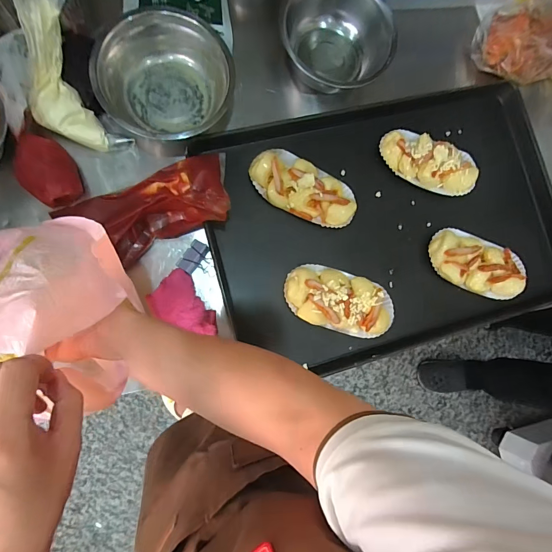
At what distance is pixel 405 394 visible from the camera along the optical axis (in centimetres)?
142.7

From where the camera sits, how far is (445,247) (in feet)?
1.868

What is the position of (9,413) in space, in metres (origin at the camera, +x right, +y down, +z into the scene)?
(-0.158, 0.082, 0.205)

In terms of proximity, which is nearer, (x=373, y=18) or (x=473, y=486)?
(x=473, y=486)

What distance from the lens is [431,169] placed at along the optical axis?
23.21 inches

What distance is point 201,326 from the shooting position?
50.3 cm

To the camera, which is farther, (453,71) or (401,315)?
(453,71)

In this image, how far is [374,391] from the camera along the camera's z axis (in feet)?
4.583

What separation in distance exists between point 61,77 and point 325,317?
1.736 ft

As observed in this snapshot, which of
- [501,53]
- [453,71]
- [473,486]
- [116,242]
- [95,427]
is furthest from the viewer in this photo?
[95,427]

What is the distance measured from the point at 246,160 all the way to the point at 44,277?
0.355 meters

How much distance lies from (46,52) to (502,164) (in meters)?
0.789

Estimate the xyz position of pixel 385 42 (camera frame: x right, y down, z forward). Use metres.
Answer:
(0.184, -0.393, 0.582)

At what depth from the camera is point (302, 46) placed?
62.6cm

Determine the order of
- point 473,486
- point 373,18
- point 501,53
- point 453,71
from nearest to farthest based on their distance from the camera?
point 473,486, point 373,18, point 501,53, point 453,71

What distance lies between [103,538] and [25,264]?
136.7cm

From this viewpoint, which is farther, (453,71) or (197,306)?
(453,71)

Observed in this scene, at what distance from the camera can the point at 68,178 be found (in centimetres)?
50.4

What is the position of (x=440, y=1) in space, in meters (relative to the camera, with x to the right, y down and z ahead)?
(0.334, -0.558, 0.703)

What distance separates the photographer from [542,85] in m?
0.721

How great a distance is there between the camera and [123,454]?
4.102 ft

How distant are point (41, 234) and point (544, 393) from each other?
1797 mm

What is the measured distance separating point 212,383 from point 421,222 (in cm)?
47.9
